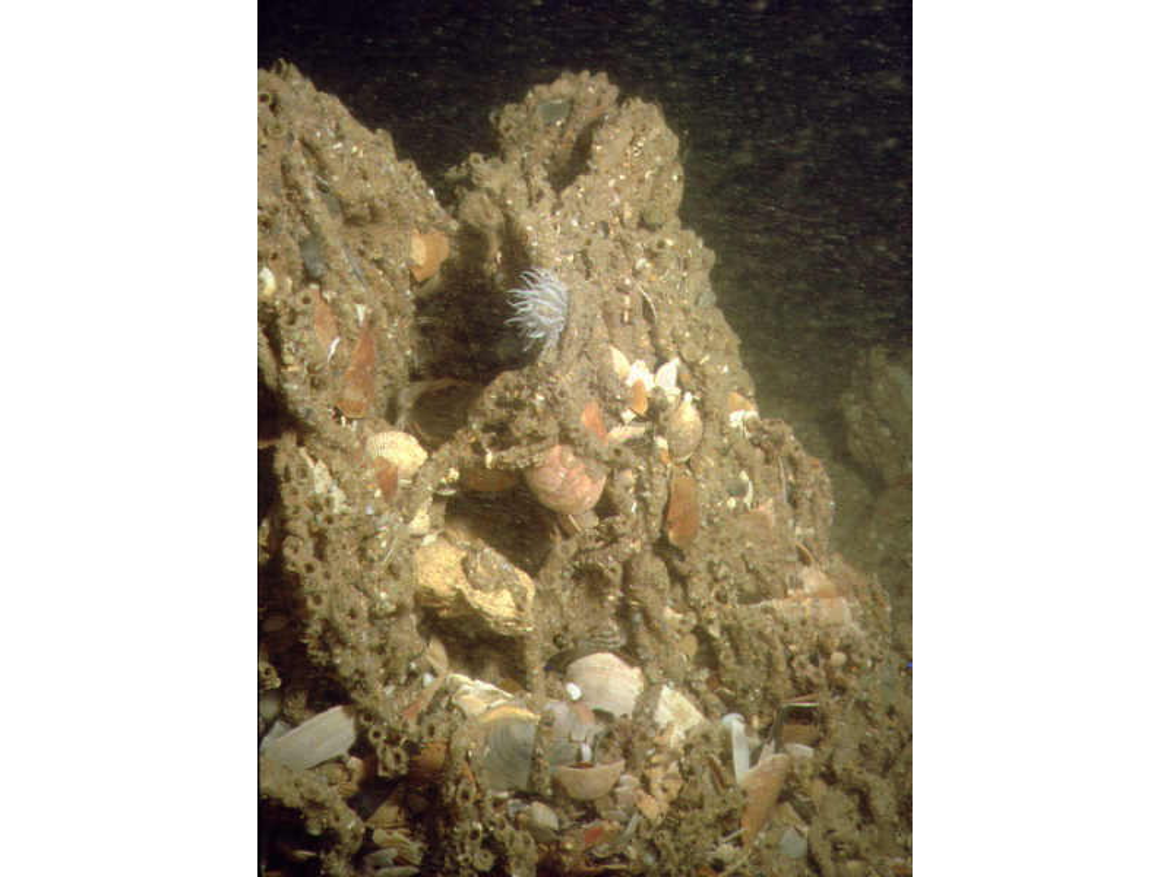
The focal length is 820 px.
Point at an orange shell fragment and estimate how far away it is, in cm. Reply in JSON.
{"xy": [359, 377], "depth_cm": 30.5}
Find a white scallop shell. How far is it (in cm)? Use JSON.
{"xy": [606, 683], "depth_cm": 31.4}
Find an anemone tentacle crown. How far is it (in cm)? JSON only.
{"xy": [540, 307], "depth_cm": 30.8}
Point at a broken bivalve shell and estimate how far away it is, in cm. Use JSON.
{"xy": [316, 738], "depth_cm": 28.4}
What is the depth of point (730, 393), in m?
0.365
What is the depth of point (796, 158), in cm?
29.5
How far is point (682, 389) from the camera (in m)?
0.353
